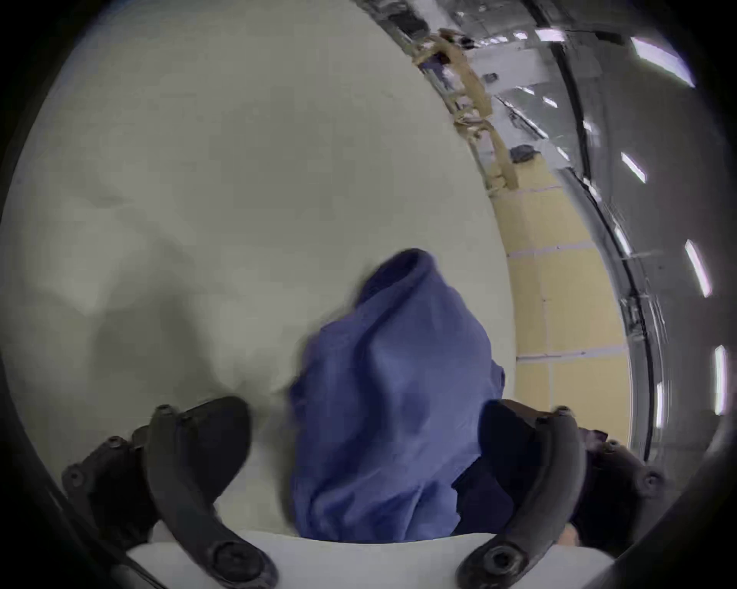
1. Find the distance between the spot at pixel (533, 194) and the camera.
It's about 75.0 in away.
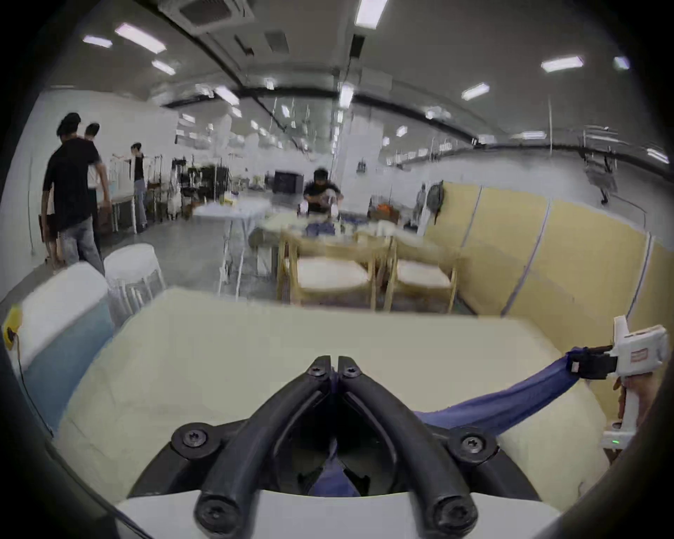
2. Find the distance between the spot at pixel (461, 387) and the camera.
It's about 18.0 in away.
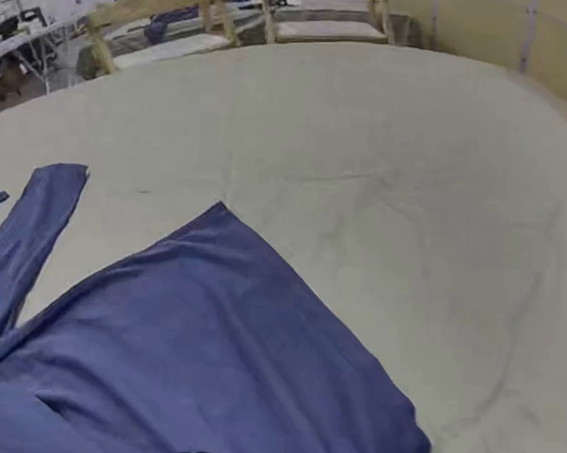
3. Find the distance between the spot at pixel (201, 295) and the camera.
It's about 10.2 in away.
